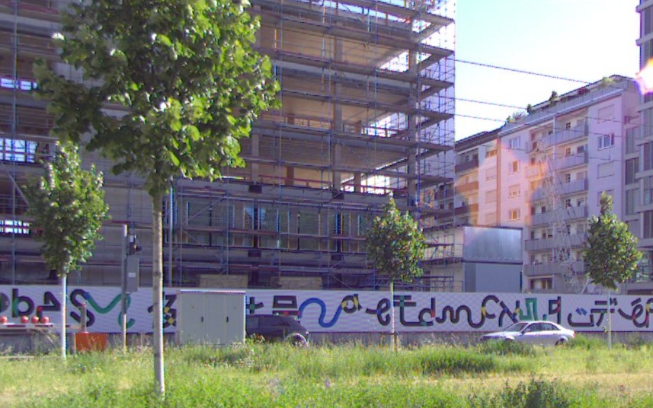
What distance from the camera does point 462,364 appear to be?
18.7 metres

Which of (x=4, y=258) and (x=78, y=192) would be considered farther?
(x=4, y=258)

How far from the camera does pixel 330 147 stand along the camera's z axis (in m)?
47.9

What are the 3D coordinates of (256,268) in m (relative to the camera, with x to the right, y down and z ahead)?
(-4.13, 3.71, 44.63)

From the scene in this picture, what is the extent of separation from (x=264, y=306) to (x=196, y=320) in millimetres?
12452

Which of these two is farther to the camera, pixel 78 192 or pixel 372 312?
pixel 372 312

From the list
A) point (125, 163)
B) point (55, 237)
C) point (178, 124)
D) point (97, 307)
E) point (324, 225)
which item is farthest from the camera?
point (324, 225)

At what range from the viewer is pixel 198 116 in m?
7.03

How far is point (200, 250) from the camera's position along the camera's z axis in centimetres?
4331

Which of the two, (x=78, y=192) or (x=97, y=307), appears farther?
(x=97, y=307)

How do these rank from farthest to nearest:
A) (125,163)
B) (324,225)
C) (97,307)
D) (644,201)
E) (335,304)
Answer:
1. (644,201)
2. (324,225)
3. (335,304)
4. (97,307)
5. (125,163)

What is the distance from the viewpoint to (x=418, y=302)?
39.0m

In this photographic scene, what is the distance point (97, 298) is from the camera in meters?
34.3

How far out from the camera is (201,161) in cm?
725

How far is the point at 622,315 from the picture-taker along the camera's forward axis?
42.4 metres

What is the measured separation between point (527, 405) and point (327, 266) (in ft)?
123

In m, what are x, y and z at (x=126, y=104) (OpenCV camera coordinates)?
(-1.83, -0.85, 7.16)

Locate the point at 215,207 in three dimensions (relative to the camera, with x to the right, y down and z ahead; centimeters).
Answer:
(-629, 28, 4336)

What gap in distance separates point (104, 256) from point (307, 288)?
1091 centimetres

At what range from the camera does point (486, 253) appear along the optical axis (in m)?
61.1

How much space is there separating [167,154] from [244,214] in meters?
36.6

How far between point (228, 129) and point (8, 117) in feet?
113

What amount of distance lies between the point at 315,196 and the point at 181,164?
37.8m
